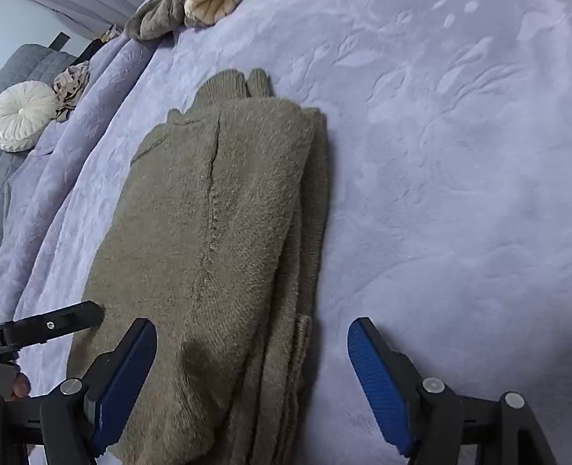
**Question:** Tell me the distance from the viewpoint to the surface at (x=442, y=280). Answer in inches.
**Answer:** Depth: 4.6 inches.

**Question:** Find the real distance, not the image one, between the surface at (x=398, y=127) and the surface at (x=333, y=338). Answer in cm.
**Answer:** My estimate is 10.9 centimeters.

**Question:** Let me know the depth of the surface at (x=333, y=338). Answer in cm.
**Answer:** Around 13.7 centimeters.

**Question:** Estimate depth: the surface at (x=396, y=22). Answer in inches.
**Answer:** I'd estimate 6.4 inches.

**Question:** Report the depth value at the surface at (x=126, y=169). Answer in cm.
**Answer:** Close to 34.8 centimeters.

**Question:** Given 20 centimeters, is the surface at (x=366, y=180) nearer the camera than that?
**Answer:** yes

